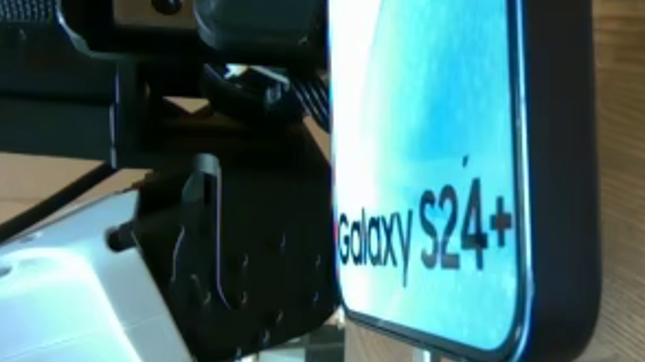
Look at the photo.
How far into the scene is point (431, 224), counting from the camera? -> 8.3 cm
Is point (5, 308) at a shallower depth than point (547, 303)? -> No
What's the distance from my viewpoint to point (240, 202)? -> 23.6 cm
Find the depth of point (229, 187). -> 23.3 cm
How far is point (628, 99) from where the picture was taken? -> 30.2 cm
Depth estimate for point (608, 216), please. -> 31.4 cm
